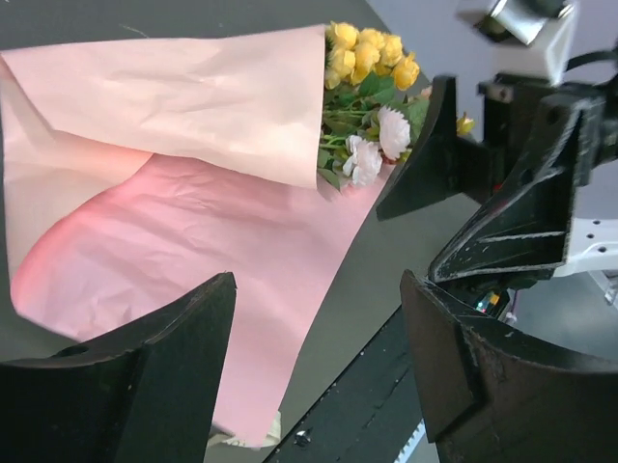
Operator: For this photo, is the surface at (340, 13) or the surface at (528, 425) closer to the camera?
Robot: Out of the surface at (340, 13) and the surface at (528, 425), closest to the camera is the surface at (528, 425).
Operator: I want to know how far the surface at (3, 309) is from the camera. [m]
Robot: The distance between the lens and the surface at (3, 309) is 0.335 meters.
Operator: In terms of distance from the camera, does the surface at (185, 230) exceed the surface at (328, 202)? (Y/N)
Robot: N.
Operator: What's the depth of the surface at (166, 187) in this frame? [m]
Robot: The surface at (166, 187) sits 0.433 meters from the camera.
Operator: What's the camera's distance to the surface at (68, 31)? [m]
Robot: The surface at (68, 31) appears at a camera distance of 0.443 meters.
Operator: Compute the norm of the vector from the surface at (166, 187) to the surface at (528, 425). [m]
Robot: The Euclidean distance from the surface at (166, 187) to the surface at (528, 425) measures 0.433 meters.
Operator: how far is the surface at (185, 230) from the surface at (328, 202) in real life
[m]
Robot: The surface at (185, 230) lies at a distance from the surface at (328, 202) of about 0.196 meters.
